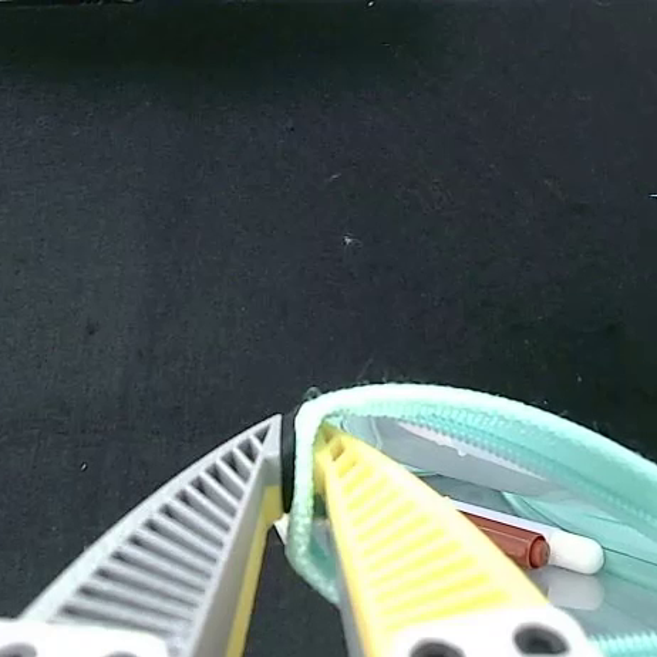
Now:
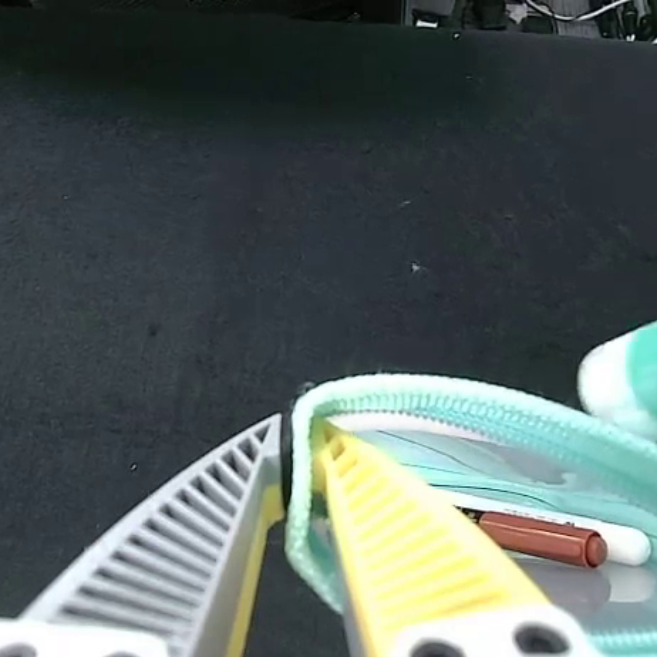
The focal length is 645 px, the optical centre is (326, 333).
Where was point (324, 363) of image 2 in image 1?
[266, 343]
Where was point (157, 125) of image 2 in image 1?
[75, 121]
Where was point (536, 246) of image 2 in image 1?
[466, 209]
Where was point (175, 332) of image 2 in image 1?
[113, 328]
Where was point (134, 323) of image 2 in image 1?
[70, 323]
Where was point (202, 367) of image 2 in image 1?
[144, 360]
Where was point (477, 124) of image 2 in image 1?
[398, 92]
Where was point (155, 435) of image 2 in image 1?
[103, 433]
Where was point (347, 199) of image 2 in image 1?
[275, 179]
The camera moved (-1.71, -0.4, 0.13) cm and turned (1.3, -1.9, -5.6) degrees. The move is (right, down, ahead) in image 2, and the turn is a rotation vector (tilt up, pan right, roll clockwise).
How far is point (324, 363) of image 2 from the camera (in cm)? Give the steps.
In image 1: (266, 343)
Lens distortion: small
With the camera's turn undone = (266, 343) rotated by (-1.3, 1.9, 5.6) degrees = (286, 353)
Parallax in x = 286 − 324 = -38 px
Pixels from centre = 286 − 326 = -40 px
Depth = (focal length × move right − pixels from centre × move ahead) ÷ parallax = (645 × (-1.71) − (-40) × 0.13) ÷ (-38) = (-1102.95 − (-5.2)) ÷ (-38) = -1097.75 ÷ (-38) = 28.9 cm
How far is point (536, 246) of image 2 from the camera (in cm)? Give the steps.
In image 1: (466, 209)
Lens distortion: small
With the camera's turn undone = (466, 209) rotated by (-1.3, 1.9, 5.6) degrees = (499, 238)
Parallax in x = 499 − 536 = -37 px
Pixels from centre = 499 − 326 = 173 px
Depth = (focal length × move right − pixels from centre × move ahead) ÷ parallax = (645 × (-1.71) − 173 × 0.13) ÷ (-37) = (-1102.95 − 22.49) ÷ (-37) = -1125.44 ÷ (-37) = 30.4 cm
